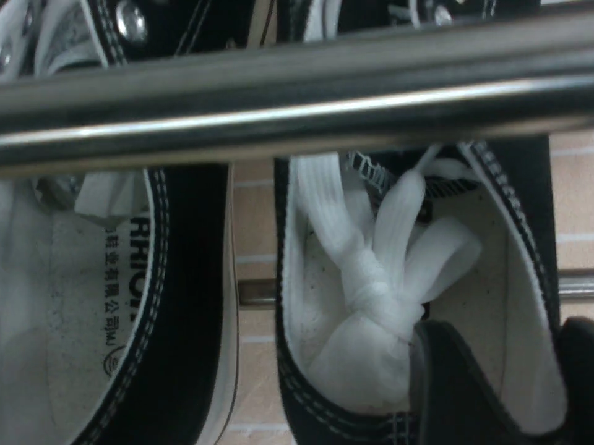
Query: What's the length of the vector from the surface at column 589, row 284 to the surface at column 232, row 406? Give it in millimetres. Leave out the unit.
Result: 167
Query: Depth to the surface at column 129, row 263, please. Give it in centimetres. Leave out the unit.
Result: 19.9
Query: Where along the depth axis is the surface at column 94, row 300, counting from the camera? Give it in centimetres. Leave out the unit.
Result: 19.3
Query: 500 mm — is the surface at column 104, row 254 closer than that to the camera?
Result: yes
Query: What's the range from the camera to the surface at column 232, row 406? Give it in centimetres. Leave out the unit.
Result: 25.9
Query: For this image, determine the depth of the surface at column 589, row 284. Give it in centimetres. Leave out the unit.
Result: 24.8
